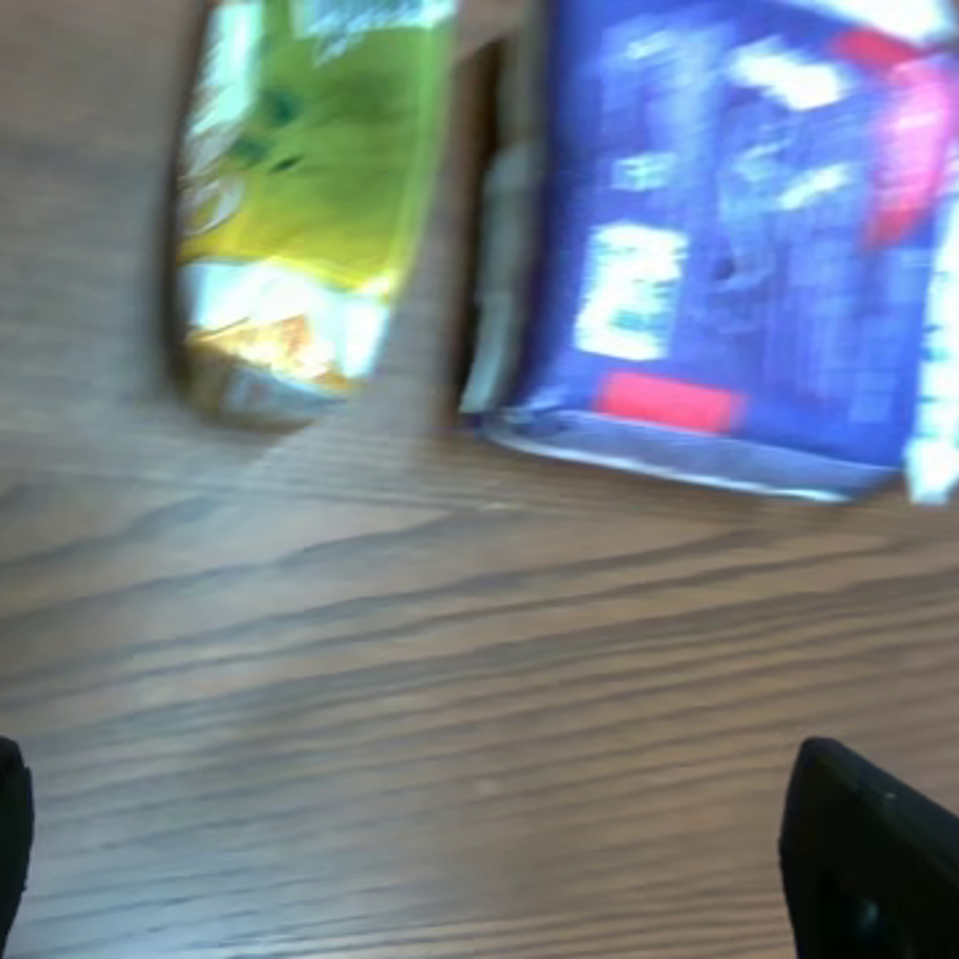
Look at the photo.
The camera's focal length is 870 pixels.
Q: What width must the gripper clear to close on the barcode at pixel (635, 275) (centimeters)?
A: 2.4 centimeters.
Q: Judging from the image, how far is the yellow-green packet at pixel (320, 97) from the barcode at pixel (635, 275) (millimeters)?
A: 88 millimeters.
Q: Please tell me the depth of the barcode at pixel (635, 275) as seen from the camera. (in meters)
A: 0.216 meters.
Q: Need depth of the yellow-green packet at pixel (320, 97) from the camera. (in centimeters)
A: 20.5 centimeters.
